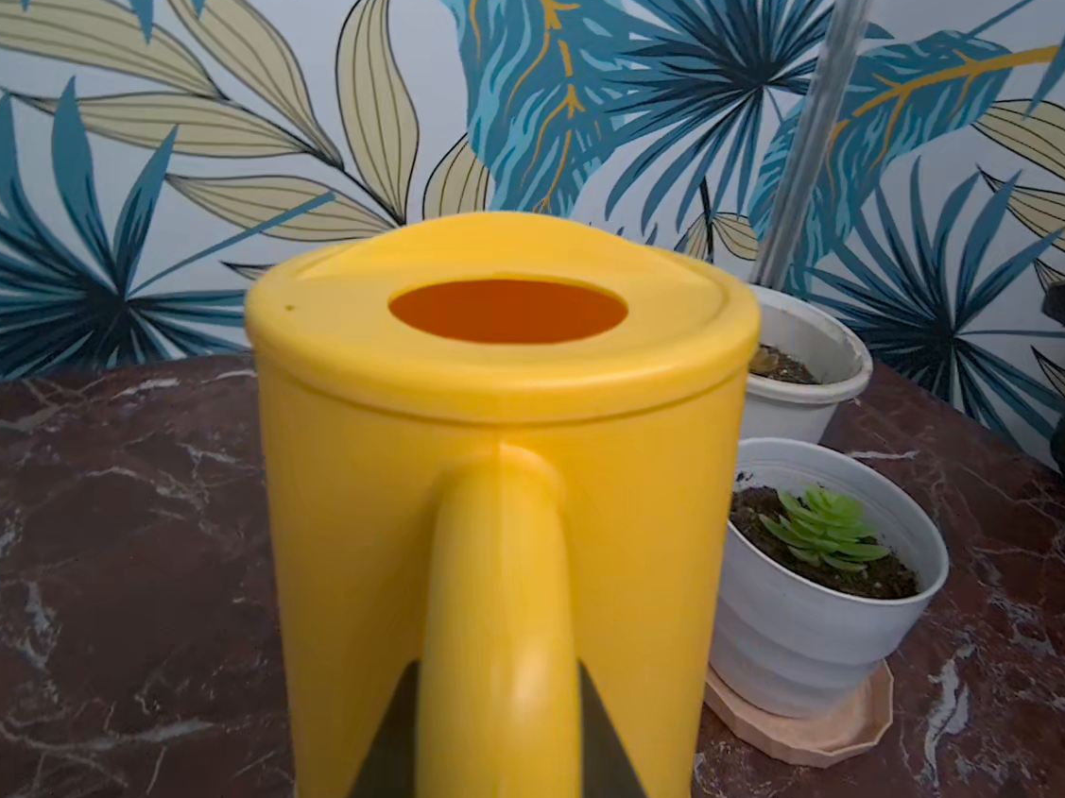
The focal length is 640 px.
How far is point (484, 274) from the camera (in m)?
0.121
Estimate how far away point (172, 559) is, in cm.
43.7
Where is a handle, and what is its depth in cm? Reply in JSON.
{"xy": [502, 674], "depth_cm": 5.9}
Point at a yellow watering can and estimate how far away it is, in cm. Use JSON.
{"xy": [502, 364], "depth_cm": 8.3}
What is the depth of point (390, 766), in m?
0.062
